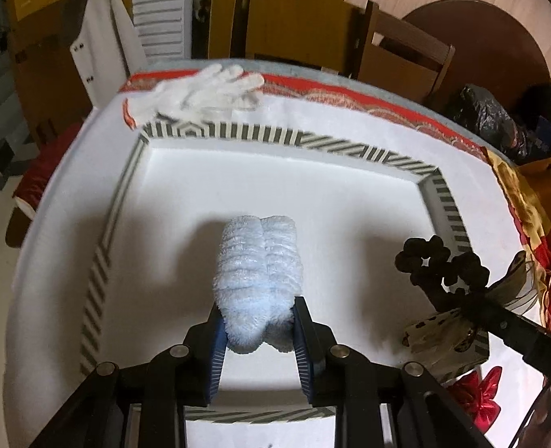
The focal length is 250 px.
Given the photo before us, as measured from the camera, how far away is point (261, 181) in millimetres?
228

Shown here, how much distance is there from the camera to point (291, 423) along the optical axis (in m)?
0.133

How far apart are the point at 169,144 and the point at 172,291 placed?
144 millimetres

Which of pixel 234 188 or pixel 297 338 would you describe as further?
pixel 234 188

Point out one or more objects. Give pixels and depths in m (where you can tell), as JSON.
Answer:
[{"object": "white glove", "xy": [200, 88], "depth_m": 0.284}, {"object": "fluffy pale blue scrunchie", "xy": [259, 272], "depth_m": 0.110}, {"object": "black scrunchie", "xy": [439, 262], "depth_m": 0.161}, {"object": "patterned cloth", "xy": [540, 219]}, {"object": "red bow", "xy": [480, 398]}]

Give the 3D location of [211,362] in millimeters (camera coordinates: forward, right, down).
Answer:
(70, -20, 45)

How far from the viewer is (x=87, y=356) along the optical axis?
102 mm

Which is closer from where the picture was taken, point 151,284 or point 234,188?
point 151,284

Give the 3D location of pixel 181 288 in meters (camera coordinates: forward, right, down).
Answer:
(0.166, -0.068, 0.046)

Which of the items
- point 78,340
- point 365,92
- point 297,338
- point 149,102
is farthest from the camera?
point 365,92

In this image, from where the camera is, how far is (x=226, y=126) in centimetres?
21.3

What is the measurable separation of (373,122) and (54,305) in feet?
1.464

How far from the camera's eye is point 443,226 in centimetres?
24.1

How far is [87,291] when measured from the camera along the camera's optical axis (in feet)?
0.381

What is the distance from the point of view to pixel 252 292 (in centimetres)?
10.3

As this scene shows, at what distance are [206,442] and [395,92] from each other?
0.999 meters

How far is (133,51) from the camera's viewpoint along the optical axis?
20.65 inches

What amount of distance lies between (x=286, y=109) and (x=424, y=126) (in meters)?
0.287
